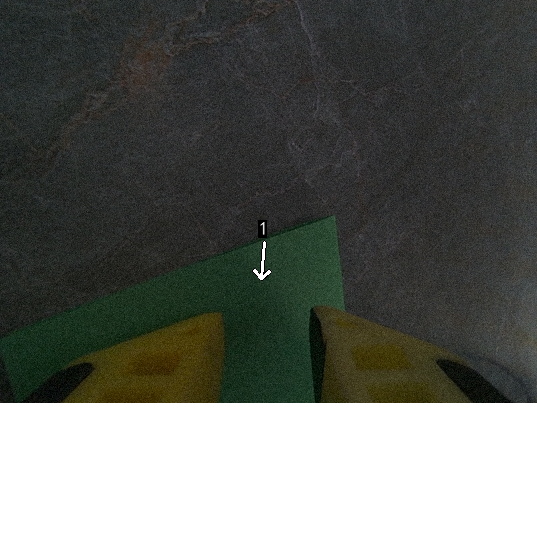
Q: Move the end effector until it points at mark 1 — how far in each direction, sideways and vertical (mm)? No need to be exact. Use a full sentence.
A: The horizontal and vertical correction to target mark 1 is 2 mm left and 6 mm up.
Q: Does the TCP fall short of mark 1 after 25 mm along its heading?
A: No.
